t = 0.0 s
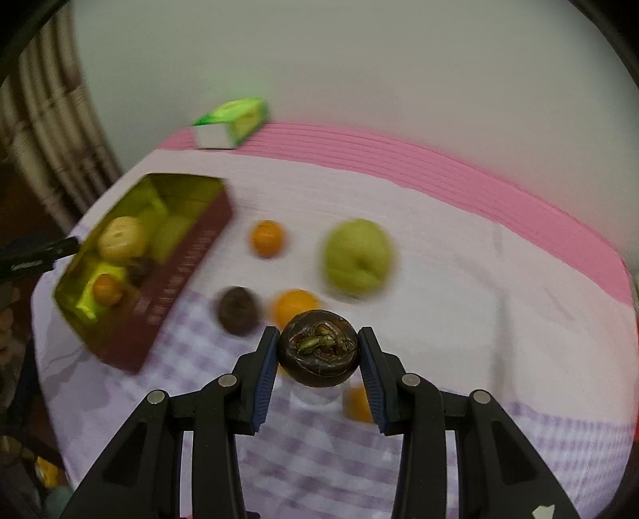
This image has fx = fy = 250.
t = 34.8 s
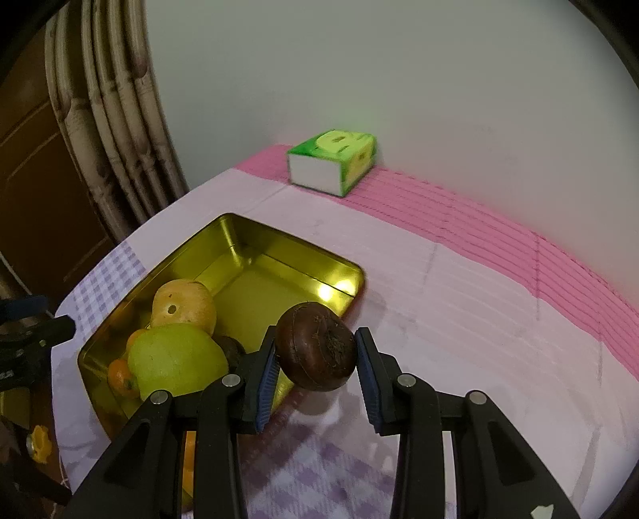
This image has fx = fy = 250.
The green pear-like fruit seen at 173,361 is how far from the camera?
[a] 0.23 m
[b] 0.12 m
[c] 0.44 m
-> b
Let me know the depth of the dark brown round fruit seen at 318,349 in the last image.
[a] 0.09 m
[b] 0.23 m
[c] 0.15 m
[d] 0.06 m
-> a
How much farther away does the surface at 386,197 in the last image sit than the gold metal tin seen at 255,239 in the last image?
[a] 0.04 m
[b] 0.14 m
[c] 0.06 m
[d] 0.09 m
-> d
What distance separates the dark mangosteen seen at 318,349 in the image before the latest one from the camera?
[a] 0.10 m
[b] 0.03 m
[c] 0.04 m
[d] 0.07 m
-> a
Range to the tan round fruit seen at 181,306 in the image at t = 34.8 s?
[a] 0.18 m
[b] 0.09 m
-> a
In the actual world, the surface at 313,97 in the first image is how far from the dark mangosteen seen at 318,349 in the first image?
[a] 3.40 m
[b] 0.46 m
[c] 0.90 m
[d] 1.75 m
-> b
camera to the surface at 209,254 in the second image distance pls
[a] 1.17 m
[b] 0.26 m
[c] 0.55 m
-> b
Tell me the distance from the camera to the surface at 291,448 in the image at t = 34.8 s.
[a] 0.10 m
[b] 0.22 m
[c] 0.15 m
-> c
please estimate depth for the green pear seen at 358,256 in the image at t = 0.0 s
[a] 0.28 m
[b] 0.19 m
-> b
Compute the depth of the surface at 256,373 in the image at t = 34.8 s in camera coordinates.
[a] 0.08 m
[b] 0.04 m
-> a
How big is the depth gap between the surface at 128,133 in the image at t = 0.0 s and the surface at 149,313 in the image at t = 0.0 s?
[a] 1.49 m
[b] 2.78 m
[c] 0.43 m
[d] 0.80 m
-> c
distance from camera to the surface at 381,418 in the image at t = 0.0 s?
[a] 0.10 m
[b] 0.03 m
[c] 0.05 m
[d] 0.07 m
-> d
